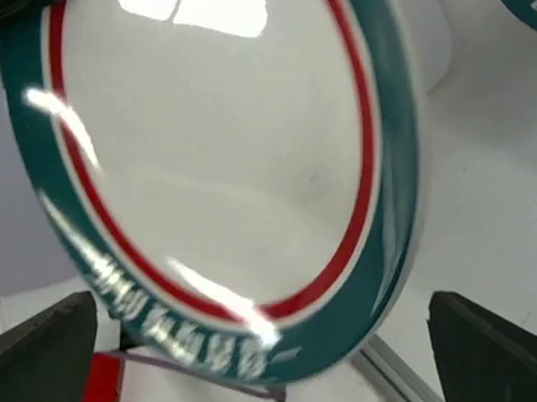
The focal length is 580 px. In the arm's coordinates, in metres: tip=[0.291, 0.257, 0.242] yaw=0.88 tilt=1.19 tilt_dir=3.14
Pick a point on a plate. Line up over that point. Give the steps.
Plate: at (212, 104)
Where the gripper would land: (369, 290)
Gap right in the image ≈ -0.067 m
Gap up in the image ≈ 0.062 m
Image right, in the arm's axes = (cos(yaw), sin(yaw)) = (cos(0.88), sin(0.88)) = (0.637, 0.771)
Image up, in the arm's axes = (-sin(yaw), cos(yaw)) = (-0.771, 0.637)
Move = gap right × image right + gap up × image up = -0.067 × (0.637, 0.771) + 0.062 × (-0.771, 0.637) = (-0.090, -0.012) m
New position = tip + move = (0.291, 0.257) + (-0.090, -0.012) = (0.201, 0.245) m
Length of the move = √((-0.090)² + (-0.012)²) = 0.091 m
Already lined up (within 0.02 m)? 0.091 ≥ 0.02, so no
